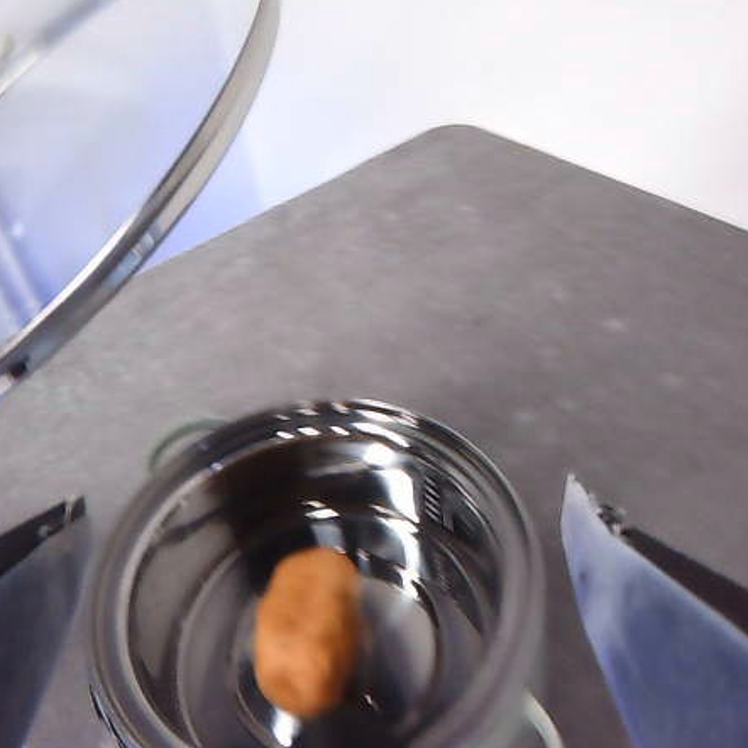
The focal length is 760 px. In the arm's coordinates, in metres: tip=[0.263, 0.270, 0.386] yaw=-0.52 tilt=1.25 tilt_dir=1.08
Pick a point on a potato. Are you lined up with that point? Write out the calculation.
Potato: at (305, 632)
Spot straight below the gripper: below the picture
Offset right in the picture ≈ -0.033 m
Offset up in the picture ≈ 0.139 m
Picture right, in the arm's axes = (cos(yaw), sin(yaw)) = (cos(-0.52), sin(-0.52)) = (0.868, -0.497)
Picture up, in the arm's axes = (-sin(yaw), cos(yaw)) = (0.497, 0.868)
Move = offset right · picture right + offset up · picture up = -0.033 · (0.868, -0.497) + 0.139 · (0.497, 0.868) = (0.040, 0.137) m
New position = tip + move = (0.263, 0.270) + (0.040, 0.137) = (0.303, 0.407) m
Length of the move = √(0.040² + 0.137²) = 0.143 m
Lined up (within 0.02 m)? 0.143 ≥ 0.02, so no
